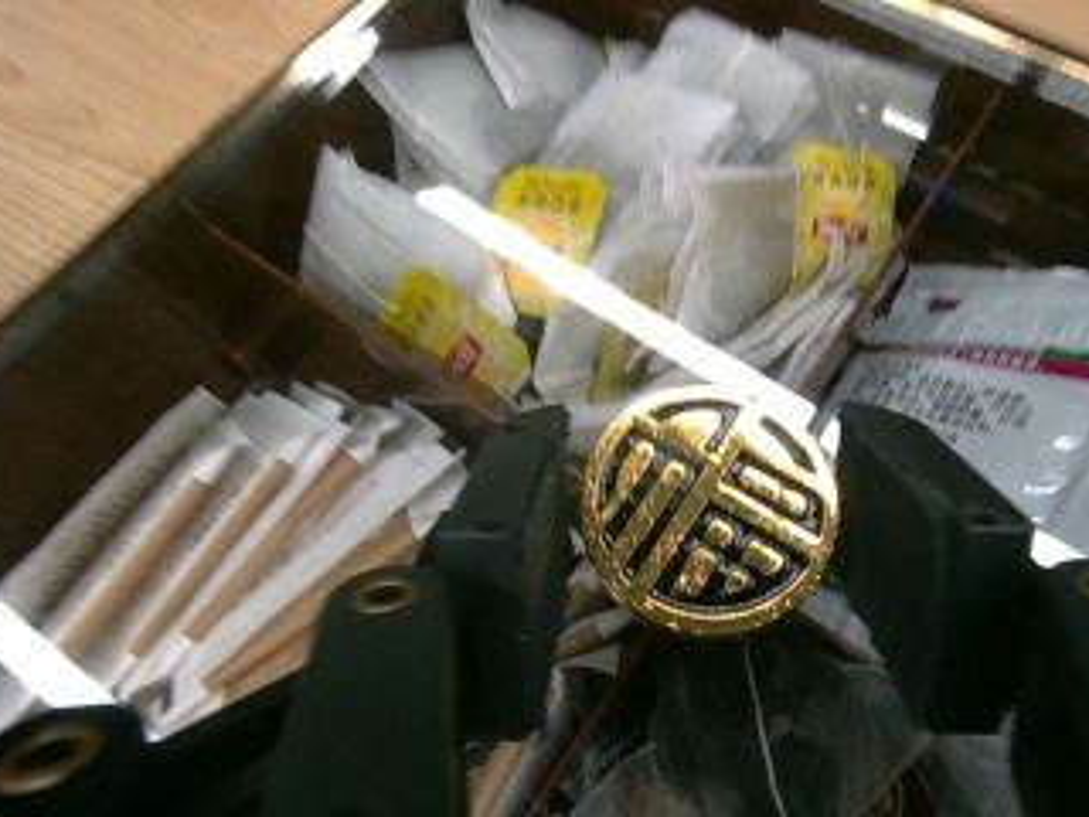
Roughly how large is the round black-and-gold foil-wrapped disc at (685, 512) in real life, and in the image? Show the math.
Physical size ≈ 3.0 cm
Endpoints: (583, 512), (835, 512)
Apparent size = 835 - 583 = 252 px
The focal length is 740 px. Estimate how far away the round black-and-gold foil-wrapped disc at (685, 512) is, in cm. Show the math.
Depth = focal length × physical size / apparent size = 740 × 3.0 / 252 = 8.8 cm
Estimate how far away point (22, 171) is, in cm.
22.6
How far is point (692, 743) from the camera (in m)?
0.110
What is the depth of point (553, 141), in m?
0.170
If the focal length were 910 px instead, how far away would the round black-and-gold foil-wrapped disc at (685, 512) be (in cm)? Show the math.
Depth = focal length × physical size / apparent size = 910 × 3.0 / 252 = 10.8 cm
